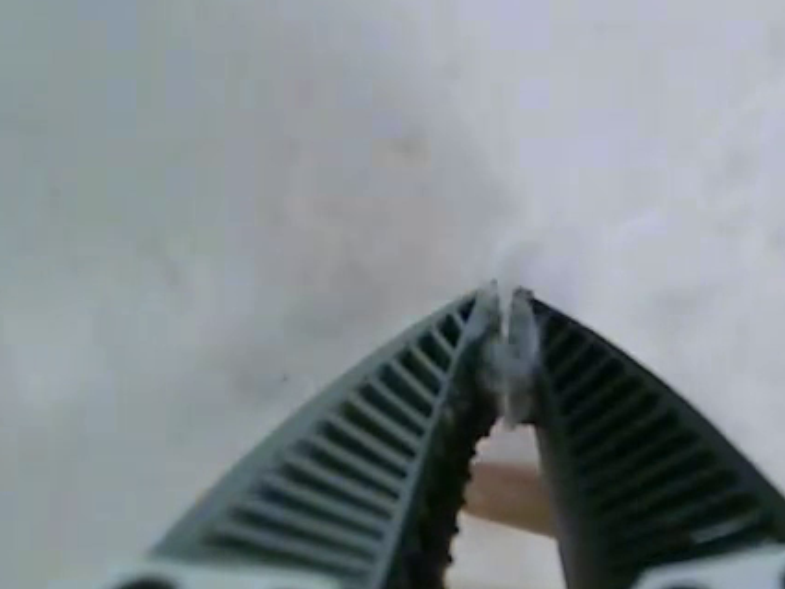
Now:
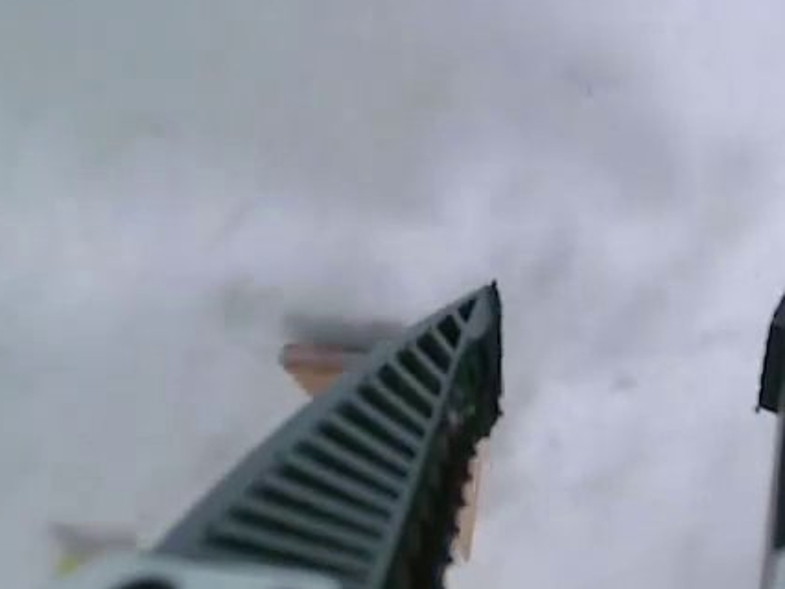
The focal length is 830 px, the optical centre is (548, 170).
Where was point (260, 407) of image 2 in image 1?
hidden
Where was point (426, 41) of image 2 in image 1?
[628, 32]
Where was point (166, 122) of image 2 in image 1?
[406, 137]
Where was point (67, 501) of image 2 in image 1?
hidden
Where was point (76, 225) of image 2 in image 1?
[333, 243]
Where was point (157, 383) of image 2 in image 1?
hidden
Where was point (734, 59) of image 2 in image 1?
out of view
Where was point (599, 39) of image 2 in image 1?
out of view
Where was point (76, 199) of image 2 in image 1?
[332, 219]
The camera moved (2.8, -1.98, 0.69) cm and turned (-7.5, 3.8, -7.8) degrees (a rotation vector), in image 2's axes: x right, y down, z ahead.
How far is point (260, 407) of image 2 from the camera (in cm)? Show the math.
Match in image 1: hidden, so can't triangulate
Estimated depth ≈ 13.8 cm
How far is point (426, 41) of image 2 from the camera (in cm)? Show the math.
Match in image 1: (628, 32)
Lens distortion: small
With the camera's turn undone = (628, 32) rotated by (7.5, -3.8, 7.8) degrees = (600, -73)
Shift in x = 600 - 426 = 174 px
Pixels from centre = 600 - 548 = 52 px
Depth = (focal length * move right - pixels from centre * move ahead) / shift = (830 * 2.8 - 52 * 0.69) / 174 = (2324 - 35.88) / 174 = 2288.12 / 174 = 13.2 cm
